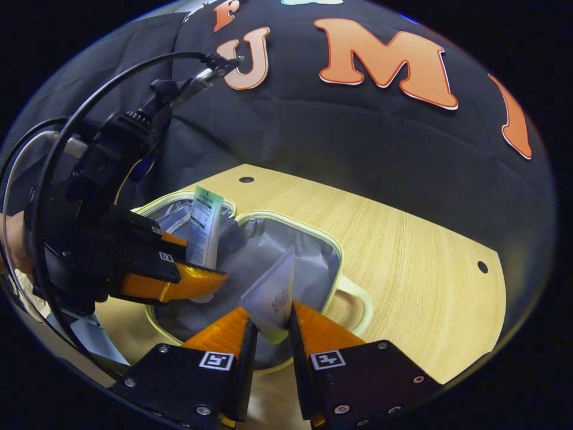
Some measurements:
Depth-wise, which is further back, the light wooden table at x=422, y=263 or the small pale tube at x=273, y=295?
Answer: the light wooden table
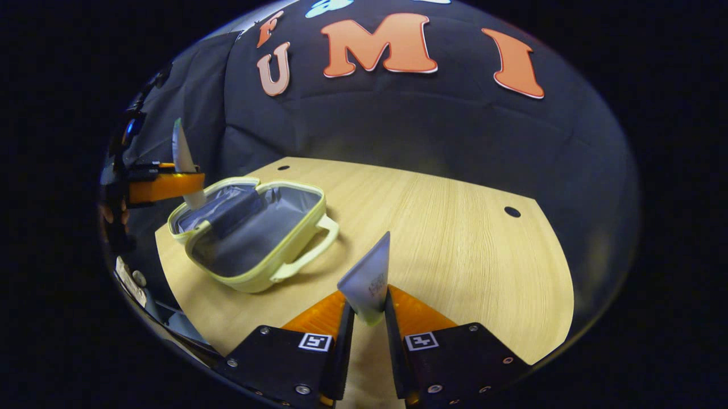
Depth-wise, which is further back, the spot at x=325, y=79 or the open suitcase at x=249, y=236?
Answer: the spot at x=325, y=79
